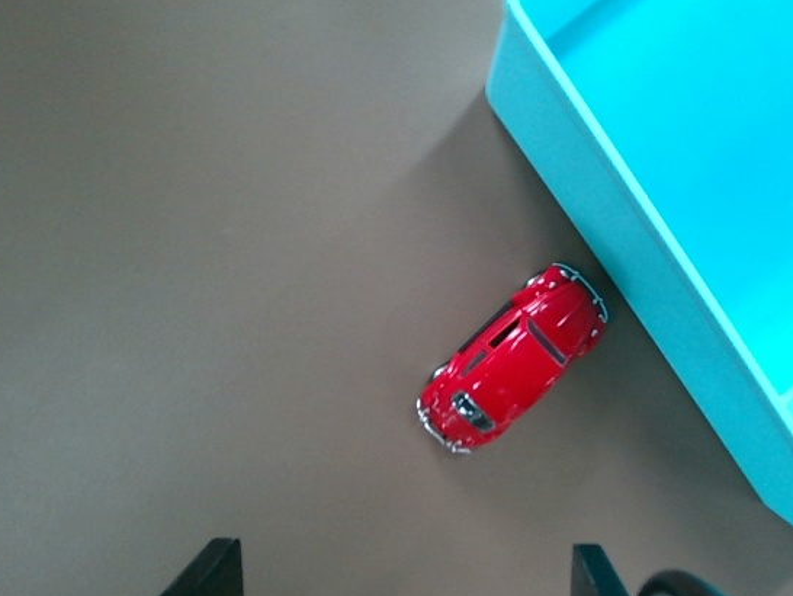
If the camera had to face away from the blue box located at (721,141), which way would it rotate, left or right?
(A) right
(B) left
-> B
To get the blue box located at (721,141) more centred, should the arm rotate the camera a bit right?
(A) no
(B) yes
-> B
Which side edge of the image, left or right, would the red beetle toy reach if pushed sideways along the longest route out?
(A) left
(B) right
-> A
